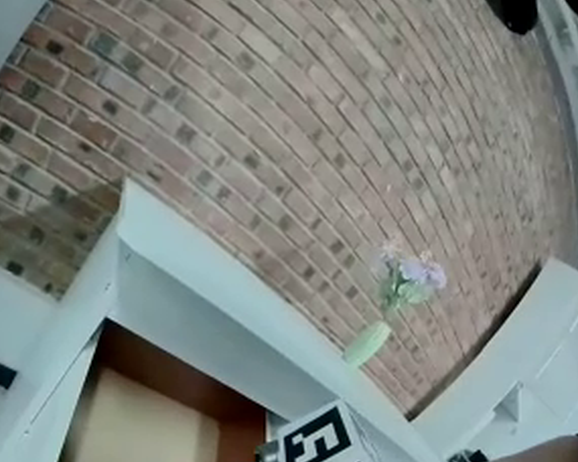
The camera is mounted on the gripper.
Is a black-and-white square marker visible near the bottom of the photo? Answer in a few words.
Yes, it is visible.
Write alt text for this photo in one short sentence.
A pale green vase of flowers beside white furniture, seen at a tilted angle.
Checking: how far is pixel column 191, row 402 from my camera right now, in metres?
Approx. 0.411 m
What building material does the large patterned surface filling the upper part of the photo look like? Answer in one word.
Brick
Judge whether the small vase at column 370, row 347 lies more than 2 m away from the camera.
No
camera to pixel column 384, row 448 distance pls
Give it in metres.
Approx. 0.395 m
quick check: pixel column 33, row 100 or pixel column 88, row 339 closer to cam?
Pixel column 88, row 339
